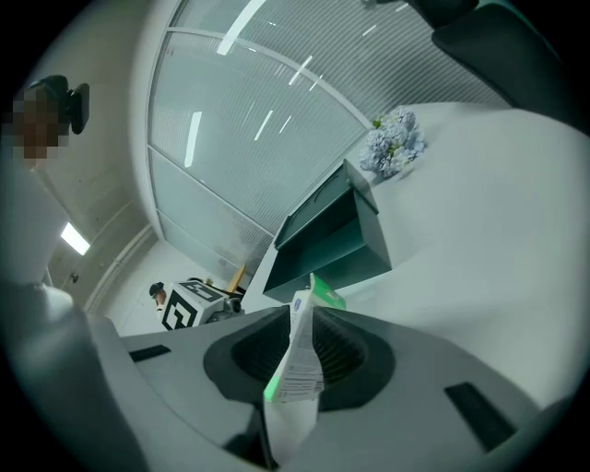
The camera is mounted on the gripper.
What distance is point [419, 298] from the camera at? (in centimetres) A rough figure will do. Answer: Approximately 10 centimetres.
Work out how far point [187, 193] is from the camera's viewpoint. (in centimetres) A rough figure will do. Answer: Approximately 128 centimetres.
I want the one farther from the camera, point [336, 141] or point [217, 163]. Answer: Point [217, 163].
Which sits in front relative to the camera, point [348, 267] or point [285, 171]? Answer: Point [348, 267].
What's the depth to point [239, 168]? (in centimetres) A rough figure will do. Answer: Approximately 95 centimetres.
